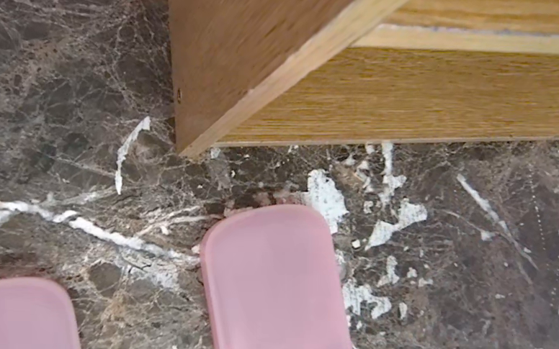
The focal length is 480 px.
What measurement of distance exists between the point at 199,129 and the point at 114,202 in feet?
0.23

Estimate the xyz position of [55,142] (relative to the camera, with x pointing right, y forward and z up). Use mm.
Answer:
(-117, 239, 16)

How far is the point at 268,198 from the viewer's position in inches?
11.10

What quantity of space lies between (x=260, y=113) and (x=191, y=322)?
0.370 feet

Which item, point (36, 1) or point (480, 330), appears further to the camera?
point (480, 330)

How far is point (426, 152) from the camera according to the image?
327 millimetres

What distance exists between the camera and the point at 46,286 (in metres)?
0.21

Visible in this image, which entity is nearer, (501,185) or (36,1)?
(36,1)

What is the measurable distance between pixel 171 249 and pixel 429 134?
6.43 inches

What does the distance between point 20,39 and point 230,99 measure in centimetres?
13.9

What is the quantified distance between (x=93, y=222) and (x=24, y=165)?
4.4 centimetres

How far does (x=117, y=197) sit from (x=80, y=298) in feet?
0.17

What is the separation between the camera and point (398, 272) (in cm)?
30.9

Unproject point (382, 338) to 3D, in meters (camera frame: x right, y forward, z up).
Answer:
(0.060, 0.299, -0.094)

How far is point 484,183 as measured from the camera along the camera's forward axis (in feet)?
1.12

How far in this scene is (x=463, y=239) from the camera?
0.33 metres

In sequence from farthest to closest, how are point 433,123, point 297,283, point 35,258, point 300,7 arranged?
point 433,123
point 297,283
point 35,258
point 300,7

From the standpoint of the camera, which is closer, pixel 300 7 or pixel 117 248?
pixel 300 7

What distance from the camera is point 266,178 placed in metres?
0.28

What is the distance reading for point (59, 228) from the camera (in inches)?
9.29

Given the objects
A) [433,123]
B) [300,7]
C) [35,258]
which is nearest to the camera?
[300,7]

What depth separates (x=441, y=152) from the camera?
331mm

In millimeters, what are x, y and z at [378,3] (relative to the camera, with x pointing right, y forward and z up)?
(18, 96, 30)
